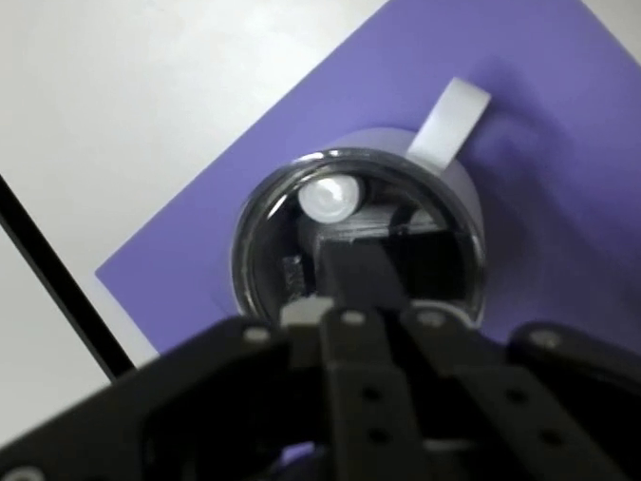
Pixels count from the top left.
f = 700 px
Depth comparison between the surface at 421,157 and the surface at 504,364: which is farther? The surface at 421,157
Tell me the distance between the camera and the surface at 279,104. ~32.8 centimeters
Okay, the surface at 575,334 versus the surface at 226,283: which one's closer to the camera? The surface at 575,334
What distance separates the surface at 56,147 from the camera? ~35.9 centimeters
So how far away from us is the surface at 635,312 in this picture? ~31.7 centimeters
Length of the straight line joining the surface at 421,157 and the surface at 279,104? ~11.1 centimeters
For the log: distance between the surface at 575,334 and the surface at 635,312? ~20.7 centimeters
